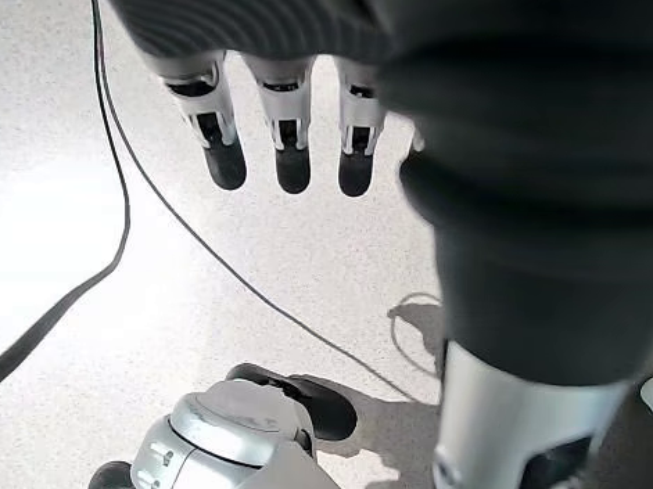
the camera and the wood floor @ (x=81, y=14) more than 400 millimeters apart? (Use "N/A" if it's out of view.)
N/A
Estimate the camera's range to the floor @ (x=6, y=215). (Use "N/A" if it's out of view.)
About 599 millimeters
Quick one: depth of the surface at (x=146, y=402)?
About 577 millimeters
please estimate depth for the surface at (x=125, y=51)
About 673 millimeters
